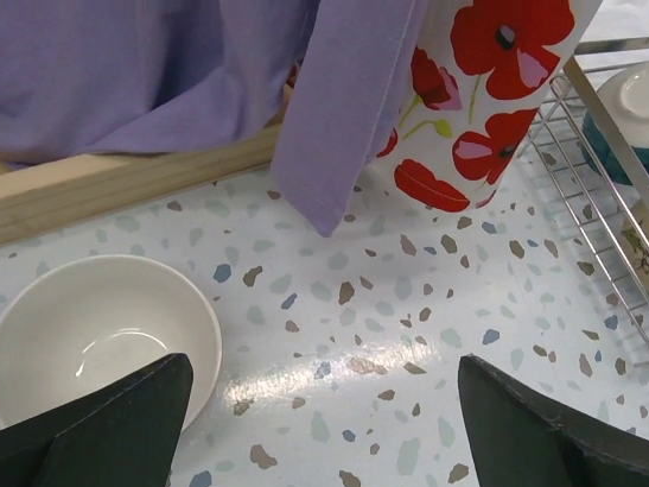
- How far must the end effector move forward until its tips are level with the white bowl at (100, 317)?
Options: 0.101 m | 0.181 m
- 0.101 m
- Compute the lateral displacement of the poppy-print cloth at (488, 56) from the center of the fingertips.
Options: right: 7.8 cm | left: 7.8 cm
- right: 7.8 cm
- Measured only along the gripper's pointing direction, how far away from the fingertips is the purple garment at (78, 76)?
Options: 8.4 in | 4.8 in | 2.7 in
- 8.4 in
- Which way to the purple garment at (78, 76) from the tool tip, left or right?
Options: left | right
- left
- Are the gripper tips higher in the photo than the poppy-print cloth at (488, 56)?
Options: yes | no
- no
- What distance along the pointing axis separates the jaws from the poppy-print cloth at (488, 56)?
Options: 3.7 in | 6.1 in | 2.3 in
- 6.1 in
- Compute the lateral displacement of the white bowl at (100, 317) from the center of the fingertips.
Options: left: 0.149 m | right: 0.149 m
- left: 0.149 m
